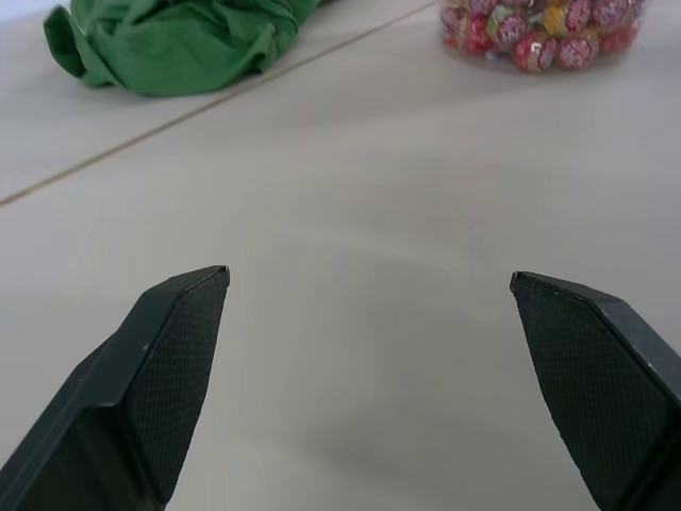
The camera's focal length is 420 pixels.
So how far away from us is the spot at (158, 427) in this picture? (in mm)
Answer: ~64 millimetres
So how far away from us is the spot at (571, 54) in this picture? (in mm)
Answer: ~285 millimetres
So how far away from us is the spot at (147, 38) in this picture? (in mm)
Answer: ~321 millimetres
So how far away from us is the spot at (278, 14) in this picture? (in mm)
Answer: ~342 millimetres
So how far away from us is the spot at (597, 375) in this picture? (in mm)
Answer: ~69 millimetres
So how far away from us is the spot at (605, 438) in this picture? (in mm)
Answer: ~68 millimetres
